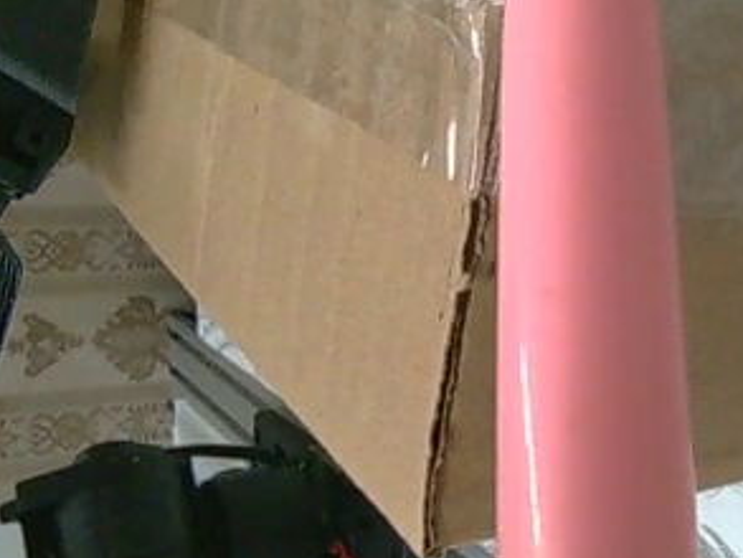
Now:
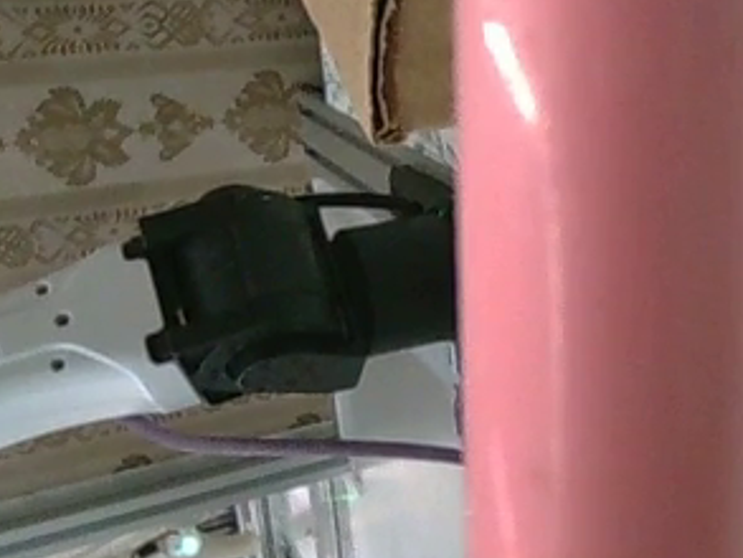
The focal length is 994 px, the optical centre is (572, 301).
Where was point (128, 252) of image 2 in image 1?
[3, 515]
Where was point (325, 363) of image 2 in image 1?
out of view
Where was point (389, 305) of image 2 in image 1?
[247, 554]
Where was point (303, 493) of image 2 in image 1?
out of view
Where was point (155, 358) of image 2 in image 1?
out of view
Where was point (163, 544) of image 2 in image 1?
out of view
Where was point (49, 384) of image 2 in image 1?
out of view
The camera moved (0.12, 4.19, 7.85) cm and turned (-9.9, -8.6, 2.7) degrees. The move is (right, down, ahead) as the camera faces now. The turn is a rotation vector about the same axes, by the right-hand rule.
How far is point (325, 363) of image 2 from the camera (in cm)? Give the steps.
In image 1: out of view, so can't triangulate
Depth ≈ 42.5 cm
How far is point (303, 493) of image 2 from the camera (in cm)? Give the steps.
In image 1: out of view, so can't triangulate
Depth ≈ 103.9 cm
